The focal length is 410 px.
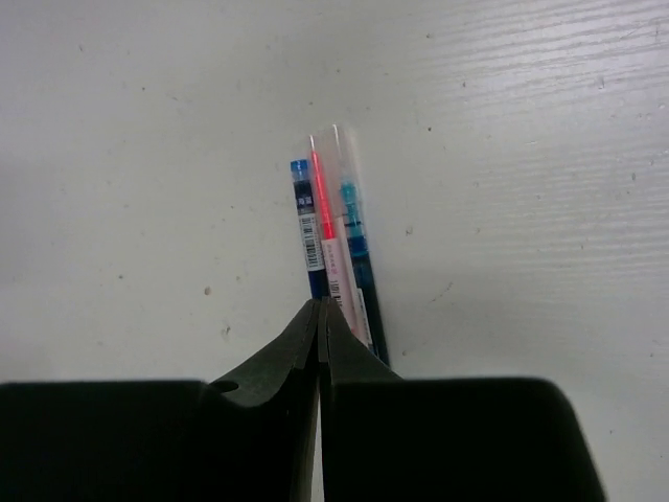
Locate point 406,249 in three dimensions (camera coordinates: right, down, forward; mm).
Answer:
(35, -2, 206)

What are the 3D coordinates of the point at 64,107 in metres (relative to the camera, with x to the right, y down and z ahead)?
(-0.180, -0.097, 0.269)

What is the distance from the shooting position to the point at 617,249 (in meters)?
0.175

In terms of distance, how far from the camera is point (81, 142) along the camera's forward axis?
269mm

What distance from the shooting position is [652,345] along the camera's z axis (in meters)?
0.176

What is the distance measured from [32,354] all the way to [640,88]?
0.418 meters

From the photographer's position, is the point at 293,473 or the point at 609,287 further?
the point at 609,287

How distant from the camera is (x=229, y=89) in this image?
226 mm

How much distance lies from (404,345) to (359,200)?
0.257 feet

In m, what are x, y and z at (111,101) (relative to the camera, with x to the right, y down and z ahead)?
(-0.141, -0.095, 0.256)

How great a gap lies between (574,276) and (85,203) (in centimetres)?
29.4

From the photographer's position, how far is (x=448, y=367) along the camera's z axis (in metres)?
0.208

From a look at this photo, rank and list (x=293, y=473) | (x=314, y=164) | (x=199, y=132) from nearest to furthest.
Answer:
1. (x=293, y=473)
2. (x=314, y=164)
3. (x=199, y=132)

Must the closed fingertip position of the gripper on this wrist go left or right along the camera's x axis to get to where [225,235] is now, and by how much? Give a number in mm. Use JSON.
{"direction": "left", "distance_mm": 60}

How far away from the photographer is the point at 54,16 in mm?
261

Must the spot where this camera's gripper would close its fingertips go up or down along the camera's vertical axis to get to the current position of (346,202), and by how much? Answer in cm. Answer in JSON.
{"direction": "up", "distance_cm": 4.5}

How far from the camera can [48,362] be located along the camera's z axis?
31.4cm

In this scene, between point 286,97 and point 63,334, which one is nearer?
point 286,97

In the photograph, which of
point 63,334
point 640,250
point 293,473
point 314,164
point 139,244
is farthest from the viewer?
point 63,334

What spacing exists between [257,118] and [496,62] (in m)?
0.121

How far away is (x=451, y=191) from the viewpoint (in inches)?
7.67

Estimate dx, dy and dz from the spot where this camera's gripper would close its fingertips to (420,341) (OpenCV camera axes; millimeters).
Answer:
(48, 25, 61)

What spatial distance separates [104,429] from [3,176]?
359 mm

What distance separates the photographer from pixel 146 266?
265 millimetres

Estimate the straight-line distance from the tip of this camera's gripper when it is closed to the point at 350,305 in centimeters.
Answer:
7.0

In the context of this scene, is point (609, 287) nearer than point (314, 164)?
Yes

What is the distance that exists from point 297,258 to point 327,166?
5.3 cm
